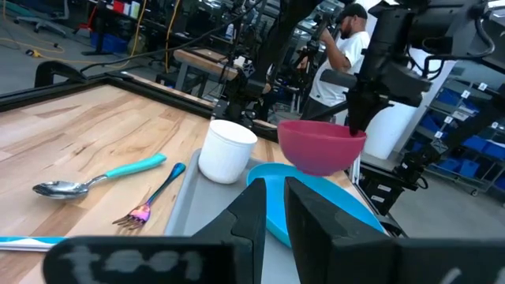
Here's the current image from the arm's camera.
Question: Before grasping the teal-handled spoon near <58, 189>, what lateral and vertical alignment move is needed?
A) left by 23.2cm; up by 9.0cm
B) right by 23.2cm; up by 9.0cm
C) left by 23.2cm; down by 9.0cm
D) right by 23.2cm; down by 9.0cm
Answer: C) left by 23.2cm; down by 9.0cm

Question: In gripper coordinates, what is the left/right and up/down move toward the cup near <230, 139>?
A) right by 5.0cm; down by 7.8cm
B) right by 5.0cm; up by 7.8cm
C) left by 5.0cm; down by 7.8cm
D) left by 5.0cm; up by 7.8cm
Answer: C) left by 5.0cm; down by 7.8cm

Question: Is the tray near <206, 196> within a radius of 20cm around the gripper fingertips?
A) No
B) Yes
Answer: A) No

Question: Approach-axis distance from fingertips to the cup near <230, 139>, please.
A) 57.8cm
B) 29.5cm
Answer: B) 29.5cm

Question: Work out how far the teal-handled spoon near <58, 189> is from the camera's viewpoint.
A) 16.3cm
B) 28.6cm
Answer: B) 28.6cm

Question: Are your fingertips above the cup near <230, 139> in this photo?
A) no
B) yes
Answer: A) no

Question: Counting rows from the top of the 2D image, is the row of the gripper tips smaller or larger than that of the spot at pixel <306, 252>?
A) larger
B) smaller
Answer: B) smaller

